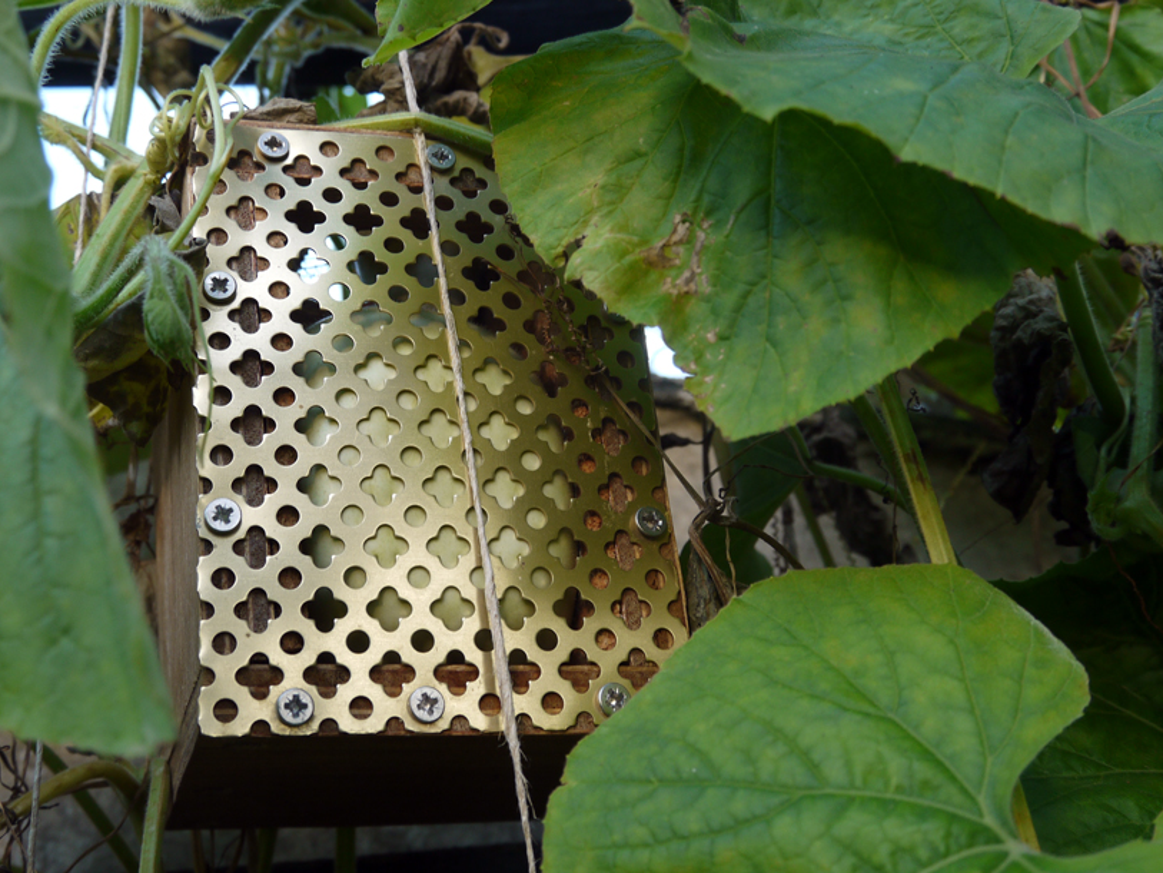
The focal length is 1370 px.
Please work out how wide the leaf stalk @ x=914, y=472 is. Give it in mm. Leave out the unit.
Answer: 7
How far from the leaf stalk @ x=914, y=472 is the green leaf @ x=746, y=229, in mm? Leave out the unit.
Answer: 80
